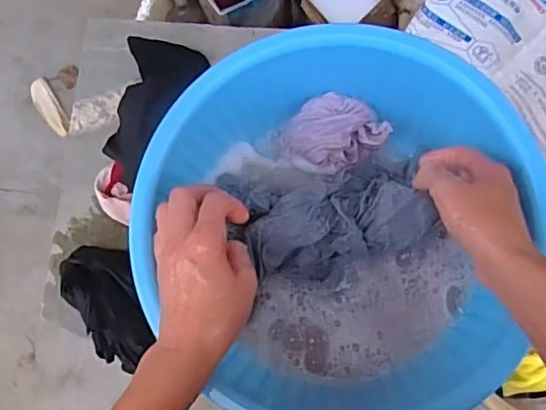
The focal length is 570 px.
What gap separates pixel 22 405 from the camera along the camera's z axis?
4.861 ft

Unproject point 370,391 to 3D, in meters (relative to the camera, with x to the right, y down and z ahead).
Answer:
(0.090, 0.173, 0.534)

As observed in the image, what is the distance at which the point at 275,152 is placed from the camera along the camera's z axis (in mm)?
626

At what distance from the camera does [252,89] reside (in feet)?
1.801

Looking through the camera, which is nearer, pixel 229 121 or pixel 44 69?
pixel 229 121

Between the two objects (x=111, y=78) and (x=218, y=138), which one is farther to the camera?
(x=111, y=78)

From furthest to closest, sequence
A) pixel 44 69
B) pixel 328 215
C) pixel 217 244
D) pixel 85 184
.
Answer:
pixel 44 69, pixel 85 184, pixel 328 215, pixel 217 244

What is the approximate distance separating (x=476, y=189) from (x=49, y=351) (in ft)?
4.430

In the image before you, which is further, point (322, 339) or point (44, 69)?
point (44, 69)

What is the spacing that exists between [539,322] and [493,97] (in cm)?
19.0

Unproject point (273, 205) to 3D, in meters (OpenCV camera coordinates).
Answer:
(0.000, 0.001, 0.551)

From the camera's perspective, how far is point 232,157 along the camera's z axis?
0.600m

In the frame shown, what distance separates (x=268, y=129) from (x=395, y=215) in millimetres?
177

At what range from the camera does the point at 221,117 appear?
21.57 inches

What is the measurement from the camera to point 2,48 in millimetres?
1624

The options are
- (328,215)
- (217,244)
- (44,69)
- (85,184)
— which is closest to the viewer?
(217,244)

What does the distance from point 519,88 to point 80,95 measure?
793 millimetres

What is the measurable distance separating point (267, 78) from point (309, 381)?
293 millimetres

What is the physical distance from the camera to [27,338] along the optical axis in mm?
1492

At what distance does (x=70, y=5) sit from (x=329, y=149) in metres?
1.339

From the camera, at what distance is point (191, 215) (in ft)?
1.521

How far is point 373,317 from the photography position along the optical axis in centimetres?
57.1

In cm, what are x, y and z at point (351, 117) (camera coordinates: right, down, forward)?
(7.8, -8.7, 56.9)
